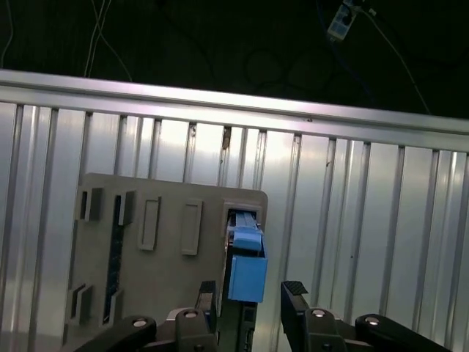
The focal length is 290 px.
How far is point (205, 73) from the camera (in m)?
1.157
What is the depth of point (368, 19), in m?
1.144
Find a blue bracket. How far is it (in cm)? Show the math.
Position in the image: (248, 275)
Opposite edges: (232, 257), (266, 256)
Size in the image = √((266 − 232)² + (257 − 256)²) = 34 px
Physical size ≈ 2.1 cm
Distance from the camera = focal length × physical size ÷ size in the image = 290 × 2.1 ÷ 34 = 17.9 cm
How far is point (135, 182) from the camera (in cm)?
32.3
